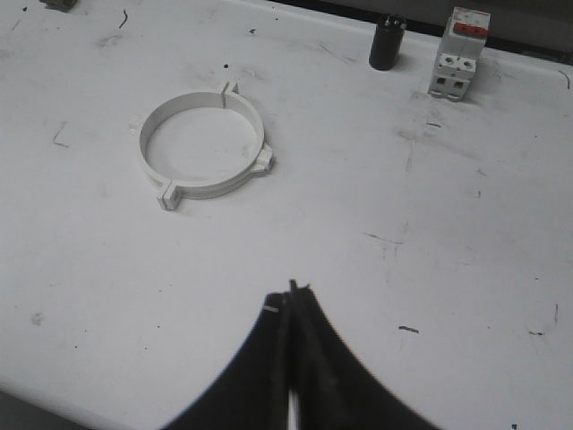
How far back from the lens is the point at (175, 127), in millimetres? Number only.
453

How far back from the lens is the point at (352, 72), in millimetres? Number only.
494

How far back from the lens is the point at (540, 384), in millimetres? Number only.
327

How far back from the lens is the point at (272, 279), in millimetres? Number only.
369

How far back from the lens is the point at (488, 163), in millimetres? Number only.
430

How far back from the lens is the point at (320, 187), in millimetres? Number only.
416

